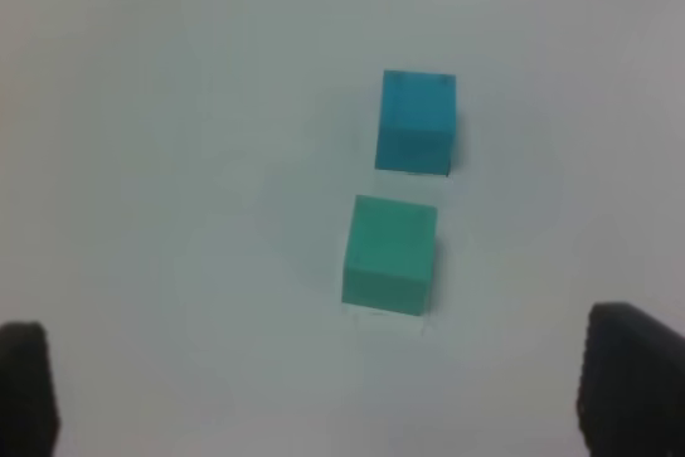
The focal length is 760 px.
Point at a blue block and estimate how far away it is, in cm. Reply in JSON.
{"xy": [417, 107], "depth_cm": 41.0}
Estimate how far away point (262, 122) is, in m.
0.458
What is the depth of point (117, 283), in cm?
39.3
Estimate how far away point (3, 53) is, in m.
0.497
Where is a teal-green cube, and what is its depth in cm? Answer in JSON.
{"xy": [392, 236], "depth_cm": 36.4}
